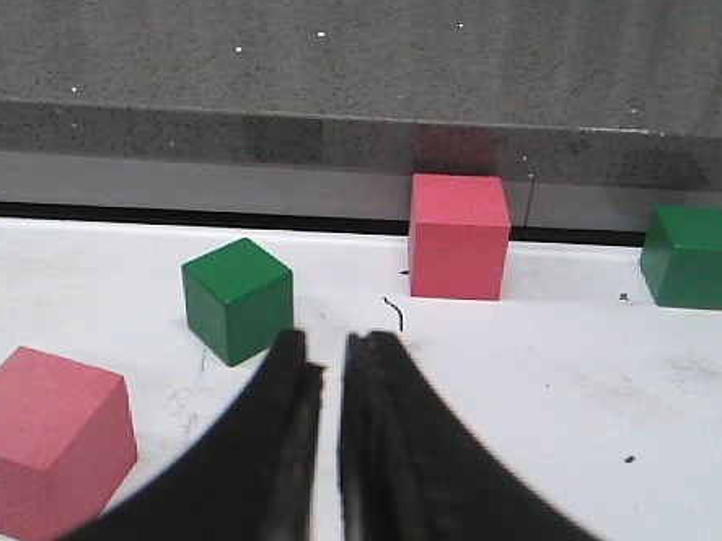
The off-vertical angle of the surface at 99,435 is 0 deg.
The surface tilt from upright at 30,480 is 1 deg.
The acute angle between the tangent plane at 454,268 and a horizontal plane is 89 deg.
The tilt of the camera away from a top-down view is 53 deg.
